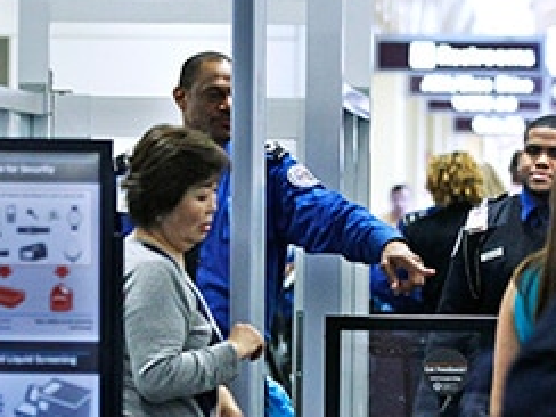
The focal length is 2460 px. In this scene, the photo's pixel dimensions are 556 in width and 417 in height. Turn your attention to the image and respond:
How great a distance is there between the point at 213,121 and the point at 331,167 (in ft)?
1.66

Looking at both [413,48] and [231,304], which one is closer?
[231,304]

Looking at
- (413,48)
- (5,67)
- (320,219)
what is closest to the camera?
(320,219)

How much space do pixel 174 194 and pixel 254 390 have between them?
59cm

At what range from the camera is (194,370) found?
4.69 meters

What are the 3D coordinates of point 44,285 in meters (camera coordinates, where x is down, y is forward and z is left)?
(0.14, 4.32, 0.41)

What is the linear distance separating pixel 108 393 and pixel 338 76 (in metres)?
1.99

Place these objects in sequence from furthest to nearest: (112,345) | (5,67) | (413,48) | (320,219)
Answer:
(413,48)
(5,67)
(320,219)
(112,345)

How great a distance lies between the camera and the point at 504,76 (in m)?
24.0

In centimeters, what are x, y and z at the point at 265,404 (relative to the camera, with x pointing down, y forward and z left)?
(45, 570, 3)

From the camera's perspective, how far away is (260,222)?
4942 millimetres

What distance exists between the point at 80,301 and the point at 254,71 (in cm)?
74

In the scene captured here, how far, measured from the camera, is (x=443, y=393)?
229 inches

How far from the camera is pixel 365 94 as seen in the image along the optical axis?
728cm

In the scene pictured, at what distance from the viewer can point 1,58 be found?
1718cm

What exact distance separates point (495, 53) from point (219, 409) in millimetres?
19474

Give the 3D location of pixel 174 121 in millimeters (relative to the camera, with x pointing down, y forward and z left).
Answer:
(-253, 7175, 303)

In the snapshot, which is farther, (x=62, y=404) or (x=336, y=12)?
(x=336, y=12)

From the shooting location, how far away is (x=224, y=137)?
588 centimetres

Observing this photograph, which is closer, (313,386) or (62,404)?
(62,404)

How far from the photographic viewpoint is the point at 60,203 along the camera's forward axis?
4313 mm

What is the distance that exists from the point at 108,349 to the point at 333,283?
210cm

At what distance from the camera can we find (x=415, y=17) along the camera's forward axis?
37.2 meters
